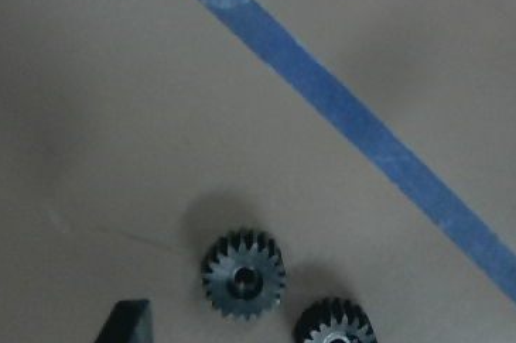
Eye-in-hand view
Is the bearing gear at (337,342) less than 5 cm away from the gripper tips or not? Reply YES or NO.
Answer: YES
